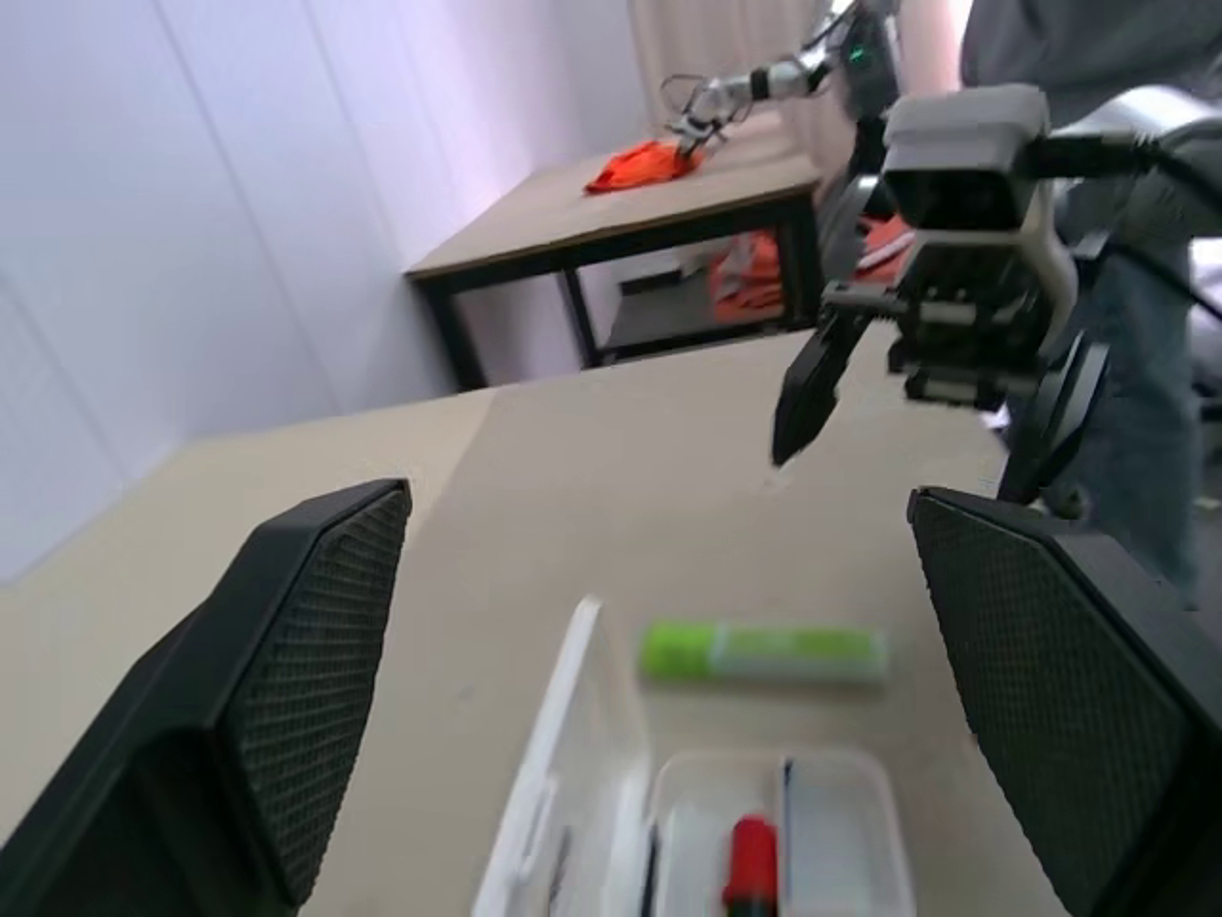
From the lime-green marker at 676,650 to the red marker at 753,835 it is 4.5 inches.
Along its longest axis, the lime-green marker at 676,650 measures 4.5 inches.
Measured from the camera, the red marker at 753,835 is 10.3 inches away.
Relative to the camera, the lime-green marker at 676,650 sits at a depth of 14.4 inches.
